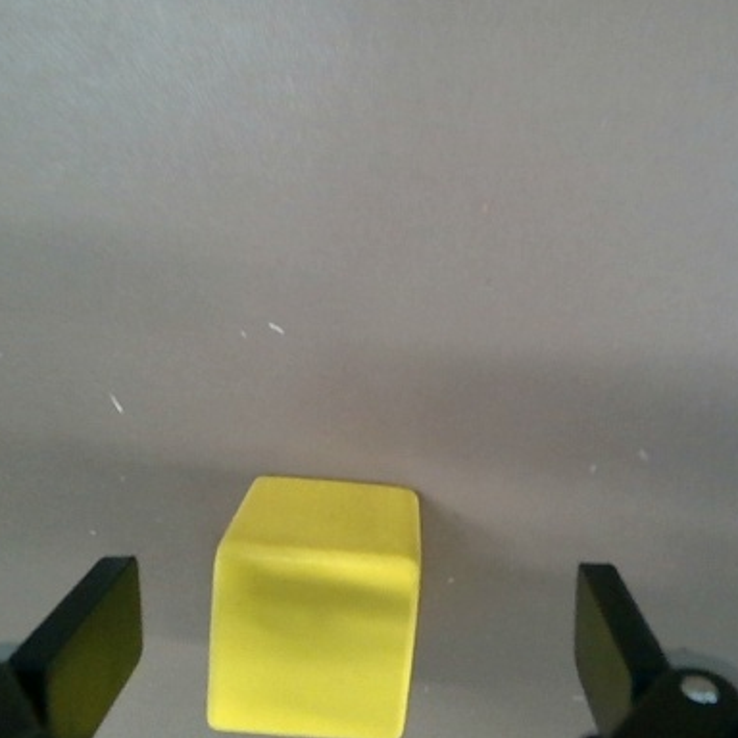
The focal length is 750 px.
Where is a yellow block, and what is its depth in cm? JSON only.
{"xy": [318, 571], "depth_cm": 18.1}
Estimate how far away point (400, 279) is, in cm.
21.7
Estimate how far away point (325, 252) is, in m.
0.22
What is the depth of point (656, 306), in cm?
21.7
